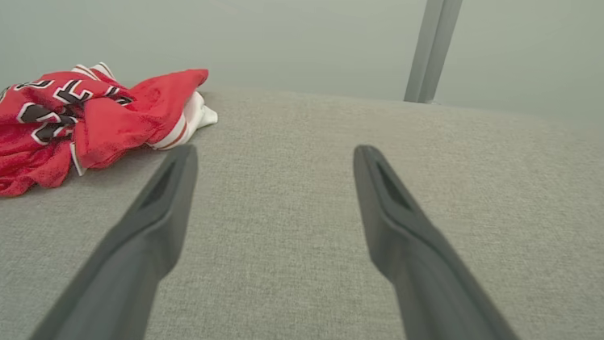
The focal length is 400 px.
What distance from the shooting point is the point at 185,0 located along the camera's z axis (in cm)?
74.3

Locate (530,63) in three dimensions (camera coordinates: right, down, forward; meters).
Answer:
(0.463, -0.218, 0.827)

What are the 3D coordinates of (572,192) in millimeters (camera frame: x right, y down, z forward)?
(236, 19, 368)

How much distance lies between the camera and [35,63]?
0.806 meters

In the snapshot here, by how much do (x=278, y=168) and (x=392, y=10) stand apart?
549 mm

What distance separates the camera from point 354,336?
0.775 ft

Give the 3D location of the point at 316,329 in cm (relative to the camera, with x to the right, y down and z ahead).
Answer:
(0.8, 9.2, 23.7)

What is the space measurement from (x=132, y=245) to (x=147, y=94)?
344mm

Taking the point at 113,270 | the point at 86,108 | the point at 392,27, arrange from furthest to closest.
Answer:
the point at 392,27, the point at 86,108, the point at 113,270

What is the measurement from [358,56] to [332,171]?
520mm

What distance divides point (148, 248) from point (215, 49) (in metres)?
0.789

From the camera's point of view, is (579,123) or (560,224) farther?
(579,123)

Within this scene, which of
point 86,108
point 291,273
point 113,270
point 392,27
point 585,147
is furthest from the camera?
point 392,27

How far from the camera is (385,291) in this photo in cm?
26.2

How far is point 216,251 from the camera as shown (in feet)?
0.887

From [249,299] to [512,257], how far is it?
18.6 centimetres

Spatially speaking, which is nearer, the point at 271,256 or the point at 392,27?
the point at 271,256

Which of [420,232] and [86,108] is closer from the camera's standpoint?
[420,232]

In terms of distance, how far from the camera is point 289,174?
13.66 inches

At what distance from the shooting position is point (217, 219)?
11.56 inches

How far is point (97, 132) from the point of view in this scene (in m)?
0.296

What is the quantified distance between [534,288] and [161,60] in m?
0.766

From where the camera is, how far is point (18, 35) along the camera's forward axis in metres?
0.770
